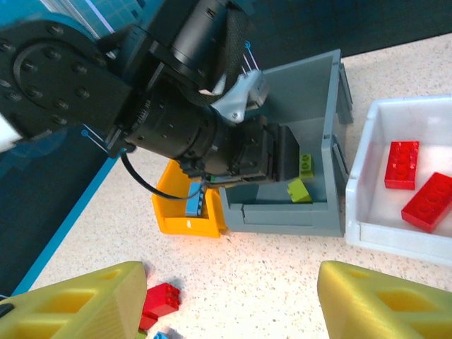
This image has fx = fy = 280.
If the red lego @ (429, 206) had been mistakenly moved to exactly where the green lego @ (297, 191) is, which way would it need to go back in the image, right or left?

Right.

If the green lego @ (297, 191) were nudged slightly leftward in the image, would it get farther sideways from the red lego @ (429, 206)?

Yes.

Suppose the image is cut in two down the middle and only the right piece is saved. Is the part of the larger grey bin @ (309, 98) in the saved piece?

Yes.

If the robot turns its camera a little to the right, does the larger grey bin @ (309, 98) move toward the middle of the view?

Yes.

